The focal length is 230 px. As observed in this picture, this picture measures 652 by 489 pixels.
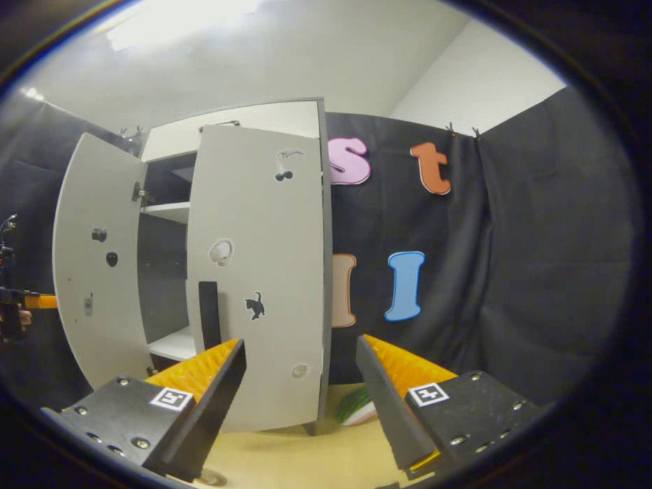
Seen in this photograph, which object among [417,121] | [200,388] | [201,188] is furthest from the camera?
[417,121]

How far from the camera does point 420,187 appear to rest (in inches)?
35.06

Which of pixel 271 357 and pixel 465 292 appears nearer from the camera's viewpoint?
pixel 271 357

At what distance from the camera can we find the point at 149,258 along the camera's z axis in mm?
502

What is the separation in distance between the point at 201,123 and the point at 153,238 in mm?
406

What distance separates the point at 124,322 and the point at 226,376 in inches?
20.91

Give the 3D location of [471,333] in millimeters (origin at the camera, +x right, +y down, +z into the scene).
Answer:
(755, 497, 882)

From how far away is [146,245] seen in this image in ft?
1.59

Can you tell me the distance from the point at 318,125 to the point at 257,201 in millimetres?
276

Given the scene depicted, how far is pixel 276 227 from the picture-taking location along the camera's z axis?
0.44 meters

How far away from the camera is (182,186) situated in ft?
2.14

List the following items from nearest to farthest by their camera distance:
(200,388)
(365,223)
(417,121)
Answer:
(200,388), (365,223), (417,121)

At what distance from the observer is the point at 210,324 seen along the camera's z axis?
369 mm

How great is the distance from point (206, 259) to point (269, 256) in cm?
12.6

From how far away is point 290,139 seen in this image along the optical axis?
1.486 ft

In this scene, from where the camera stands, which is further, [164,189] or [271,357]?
[164,189]

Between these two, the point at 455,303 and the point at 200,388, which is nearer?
the point at 200,388

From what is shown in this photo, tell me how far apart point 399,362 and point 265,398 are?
47.4cm

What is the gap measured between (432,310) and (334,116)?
1.08 meters

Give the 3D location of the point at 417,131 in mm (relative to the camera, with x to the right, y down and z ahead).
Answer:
(479, -634, 928)

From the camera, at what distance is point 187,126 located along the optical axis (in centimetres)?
46.4

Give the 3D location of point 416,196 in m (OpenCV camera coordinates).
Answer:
(0.391, -0.232, 0.886)

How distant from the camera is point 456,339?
2.872ft
